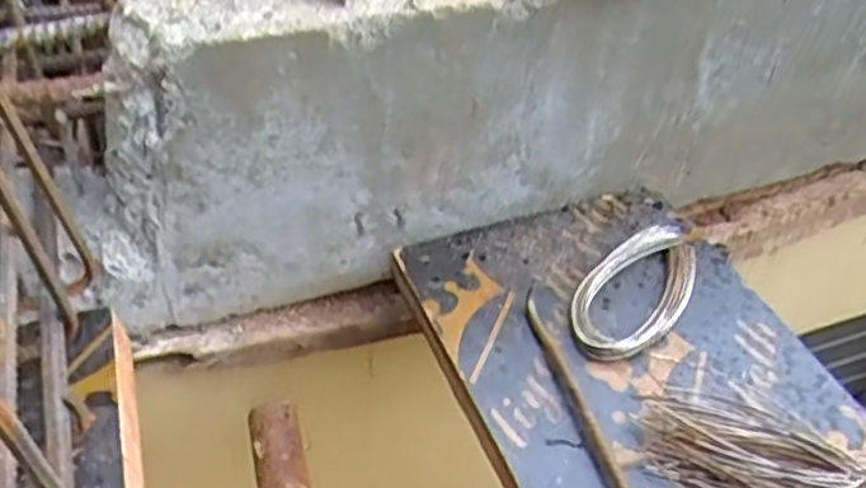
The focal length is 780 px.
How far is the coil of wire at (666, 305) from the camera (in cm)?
72.9
